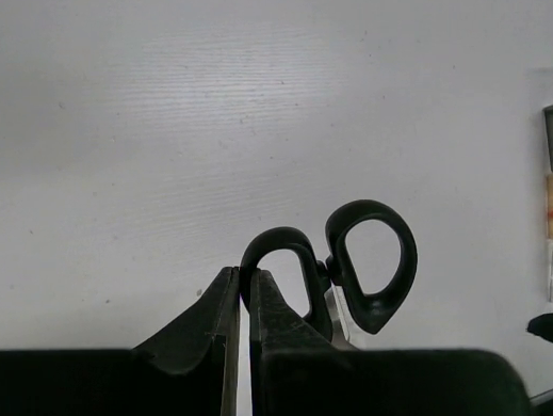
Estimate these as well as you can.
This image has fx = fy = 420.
**Estimate how far from the lens the point at column 7, row 94 is. Tell me briefly.**
0.284 m from the camera.

**How far from the camera would you say the point at column 49, row 121 is? Answer in a sentence.**
It's 0.294 m away.

**What's the distance to the point at column 275, row 47 from the camera position? Answer in a sentence.**
I'd say 0.352 m.

**Tell which is farther away: the point at column 454, row 94 or the point at column 269, row 106. Answer in a sentence.**
It's the point at column 454, row 94.

**How far back from the lens is the point at column 189, row 44? Answer in a sentence.**
I'd say 0.327 m.

